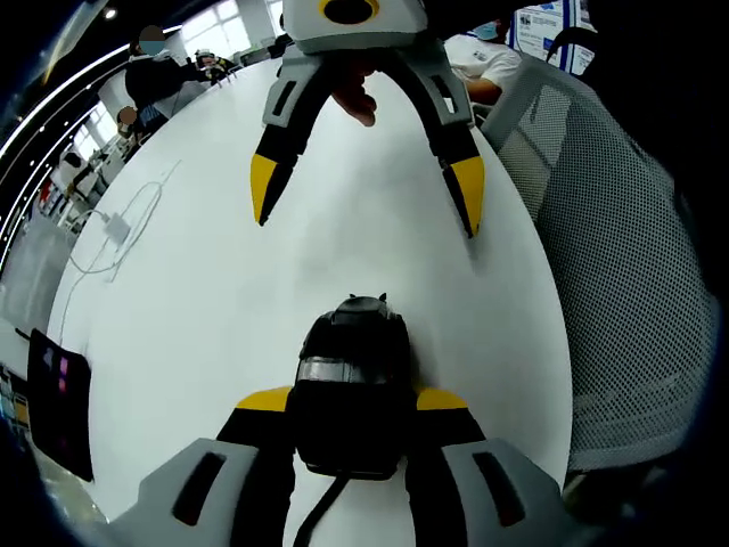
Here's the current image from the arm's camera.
Which is further off, the spot at (265, 86) or the tape measure @ (349, 381)? -> The spot at (265, 86)
Which is nearest the camera out of the spot at (152, 272) and the spot at (205, 328)? -> The spot at (205, 328)
The spot at (265, 86) and the tape measure @ (349, 381): distance in cm? A rough figure will do. -> About 86cm
